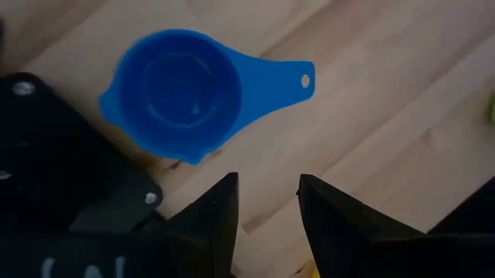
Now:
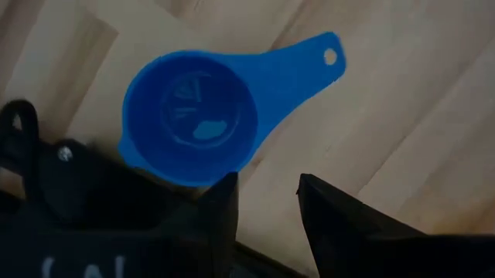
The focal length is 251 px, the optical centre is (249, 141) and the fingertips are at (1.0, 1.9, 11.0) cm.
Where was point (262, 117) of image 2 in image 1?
[244, 111]
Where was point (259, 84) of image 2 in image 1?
[250, 83]
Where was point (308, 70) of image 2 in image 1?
[290, 84]
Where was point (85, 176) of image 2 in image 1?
[39, 118]
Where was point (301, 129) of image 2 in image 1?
[261, 135]
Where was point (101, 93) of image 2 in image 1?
[78, 43]
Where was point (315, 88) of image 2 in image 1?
[291, 101]
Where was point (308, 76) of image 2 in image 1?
[288, 89]
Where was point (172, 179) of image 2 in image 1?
[143, 145]
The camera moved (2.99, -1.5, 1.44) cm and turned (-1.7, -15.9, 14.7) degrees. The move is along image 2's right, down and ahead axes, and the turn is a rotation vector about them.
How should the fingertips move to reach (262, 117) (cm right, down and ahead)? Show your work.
In image 1: (244, 111)
Lens distortion: small
Without the rotation = (244, 111) rotated by (1.7, 15.9, -14.7) degrees = (306, 96)
Shift in x = 306 - 262 = 44 px
Pixels from centre = 306 - 249 = 57 px
Depth = (focal length × move right - pixels from centre × move ahead) / shift = (251 × 2.99 - 57 × 1.44) / 44 = (750.49 - 82.08) / 44 = 668.41 / 44 = 15.2 cm
Right of the camera = (x - centre x) × depth / focal length = (262 - 249) × 15.2 / 251 = 0.8 cm
Down from the camera = (y - centre y) × depth / focal length = (117 - 141) × 15.2 / 251 = -1.5 cm
From the fingertips = (right, down, depth) - fingertips = (0.8, -1.5, 15.2) - (1.0, 1.9, 11.0) = (-0.2, -3.4, 4.2) cm
If I closed now, would that point be between the fingertips? no
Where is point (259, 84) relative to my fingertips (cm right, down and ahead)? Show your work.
In image 1: (250, 83)
Lens distortion: small
Without the rotation = (250, 83) rotated by (1.7, 15.9, -14.7) degrees = (304, 66)
Shift in x = 304 - 259 = 45 px
Pixels from centre = 304 - 249 = 55 px
Depth = (focal length × move right - pixels from centre × move ahead) / shift = (251 × 2.99 - 55 × 1.44) / 45 = (750.49 - 79.2) / 45 = 671.29 / 45 = 14.9 cm
Right of the camera = (x - centre x) × depth / focal length = (259 - 249) × 14.9 / 251 = 0.6 cm
Down from the camera = (y - centre y) × depth / focal length = (84 - 141) × 14.9 / 251 = -3.4 cm
From the fingertips = (right, down, depth) - fingertips = (0.6, -3.4, 14.9) - (1.0, 1.9, 11.0) = (-0.4, -5.3, 3.9) cm
If I closed now, would that point be between the fingertips? no
